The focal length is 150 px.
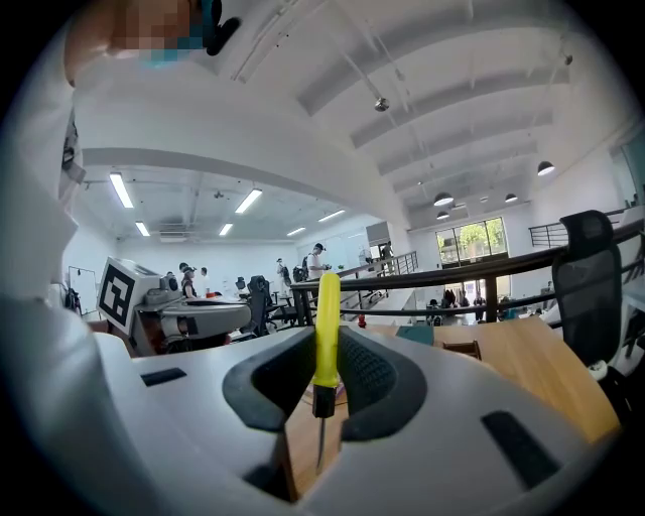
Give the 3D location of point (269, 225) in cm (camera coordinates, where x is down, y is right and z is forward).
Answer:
(-113.5, -238.5, 605.3)

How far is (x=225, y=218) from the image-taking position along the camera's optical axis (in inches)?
201.75

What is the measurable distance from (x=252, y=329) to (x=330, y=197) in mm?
2124

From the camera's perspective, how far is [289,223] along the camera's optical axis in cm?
622.7

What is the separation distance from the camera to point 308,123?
2.066 m

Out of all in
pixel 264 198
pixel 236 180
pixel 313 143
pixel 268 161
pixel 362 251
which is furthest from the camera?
pixel 362 251

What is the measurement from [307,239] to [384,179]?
3691mm

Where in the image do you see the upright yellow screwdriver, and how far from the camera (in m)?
(328,324), 0.108 m

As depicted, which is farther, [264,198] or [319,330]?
[264,198]

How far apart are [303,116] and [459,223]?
638.3 centimetres

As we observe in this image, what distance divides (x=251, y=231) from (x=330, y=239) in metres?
3.282

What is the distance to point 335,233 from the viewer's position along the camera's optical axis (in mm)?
5942

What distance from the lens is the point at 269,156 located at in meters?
1.456

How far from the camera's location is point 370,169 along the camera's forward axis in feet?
12.318

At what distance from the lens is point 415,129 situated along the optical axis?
2.634m

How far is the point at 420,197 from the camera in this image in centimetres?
551.9

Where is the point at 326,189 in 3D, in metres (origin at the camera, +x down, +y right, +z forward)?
(-0.913, -0.010, 2.120)

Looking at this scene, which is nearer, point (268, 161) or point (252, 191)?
point (268, 161)
